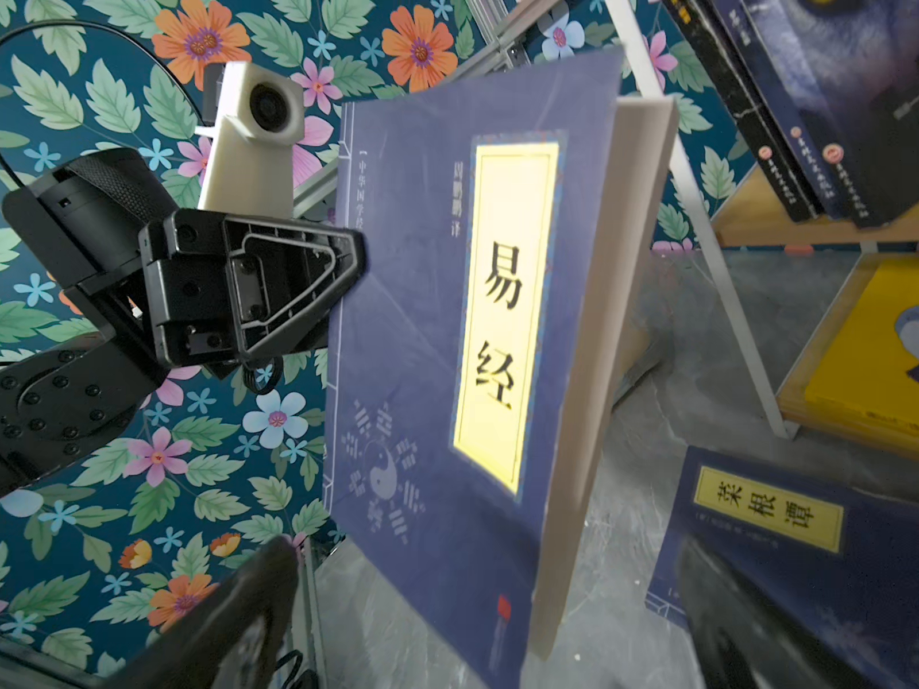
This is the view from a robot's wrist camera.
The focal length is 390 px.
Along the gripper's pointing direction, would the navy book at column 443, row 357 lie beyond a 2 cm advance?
yep
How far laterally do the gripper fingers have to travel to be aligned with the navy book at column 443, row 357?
1.2 cm to the left
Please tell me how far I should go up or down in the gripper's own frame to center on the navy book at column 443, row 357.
1.7 cm up
